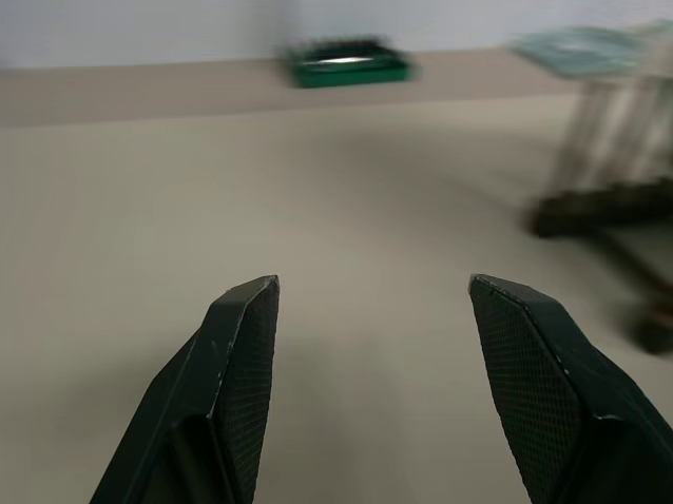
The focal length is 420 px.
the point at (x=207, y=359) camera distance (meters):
0.067
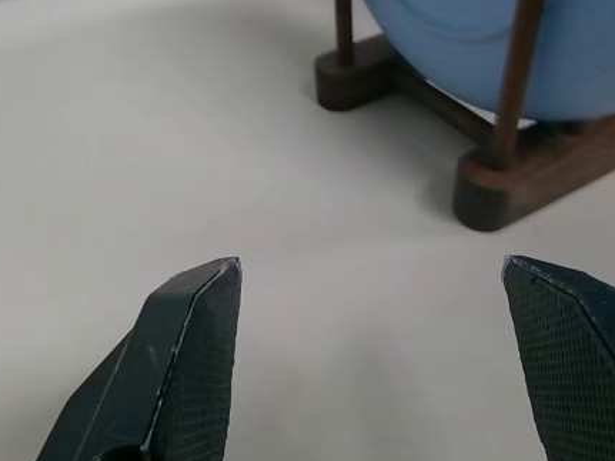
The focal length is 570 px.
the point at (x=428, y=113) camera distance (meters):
0.258
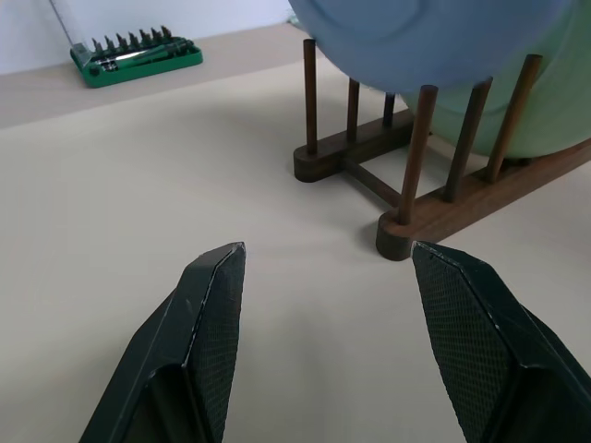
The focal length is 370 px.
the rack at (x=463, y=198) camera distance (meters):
0.233
